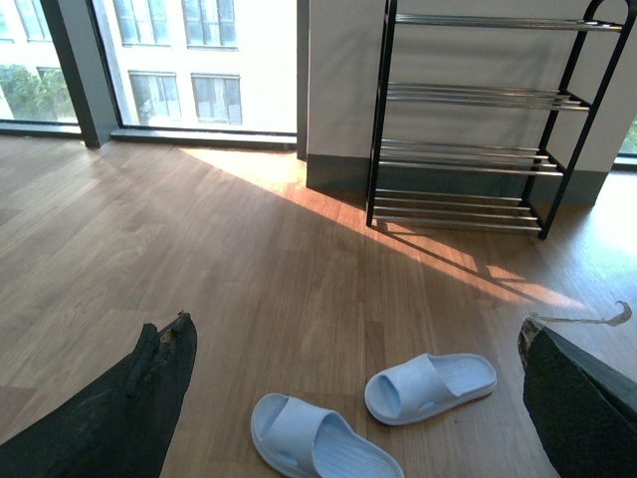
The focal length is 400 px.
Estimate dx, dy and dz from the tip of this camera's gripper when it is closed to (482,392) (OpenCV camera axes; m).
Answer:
(0.264, 0.226, 0.555)

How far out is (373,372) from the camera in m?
0.70

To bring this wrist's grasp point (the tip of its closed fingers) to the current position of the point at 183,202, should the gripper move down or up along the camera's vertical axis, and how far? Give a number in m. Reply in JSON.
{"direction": "up", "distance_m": 0.148}

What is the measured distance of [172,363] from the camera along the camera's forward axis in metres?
0.08

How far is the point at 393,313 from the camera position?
0.81 metres

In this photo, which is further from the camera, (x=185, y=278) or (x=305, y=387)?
(x=185, y=278)

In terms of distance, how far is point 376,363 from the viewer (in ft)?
2.34

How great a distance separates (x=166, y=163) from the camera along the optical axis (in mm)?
1488

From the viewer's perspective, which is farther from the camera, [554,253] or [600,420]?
[554,253]

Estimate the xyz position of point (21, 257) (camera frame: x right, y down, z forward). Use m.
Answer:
(-0.732, 0.033, 0.971)

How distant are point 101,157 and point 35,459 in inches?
68.16

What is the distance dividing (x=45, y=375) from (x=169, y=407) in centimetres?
76.0

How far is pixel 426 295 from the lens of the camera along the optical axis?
0.86m

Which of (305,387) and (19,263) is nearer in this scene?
(305,387)

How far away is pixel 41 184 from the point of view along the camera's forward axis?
1.32 metres

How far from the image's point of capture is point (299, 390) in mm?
664

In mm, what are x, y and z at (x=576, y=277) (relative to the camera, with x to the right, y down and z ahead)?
(607, 78, 923)

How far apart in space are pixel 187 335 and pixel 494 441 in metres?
0.66

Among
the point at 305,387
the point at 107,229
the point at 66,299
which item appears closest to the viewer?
the point at 305,387

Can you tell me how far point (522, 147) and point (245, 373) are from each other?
3.339 ft

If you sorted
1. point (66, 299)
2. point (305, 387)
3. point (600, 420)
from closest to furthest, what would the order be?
point (600, 420), point (305, 387), point (66, 299)

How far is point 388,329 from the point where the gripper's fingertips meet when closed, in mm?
704

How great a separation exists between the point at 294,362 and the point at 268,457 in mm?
186

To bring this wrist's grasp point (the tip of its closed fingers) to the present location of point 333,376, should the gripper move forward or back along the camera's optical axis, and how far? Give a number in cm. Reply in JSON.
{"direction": "forward", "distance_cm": 58.8}

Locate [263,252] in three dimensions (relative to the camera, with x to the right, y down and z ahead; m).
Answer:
(-0.136, 0.021, 0.993)

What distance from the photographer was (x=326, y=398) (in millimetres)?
662

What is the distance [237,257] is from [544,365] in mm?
923
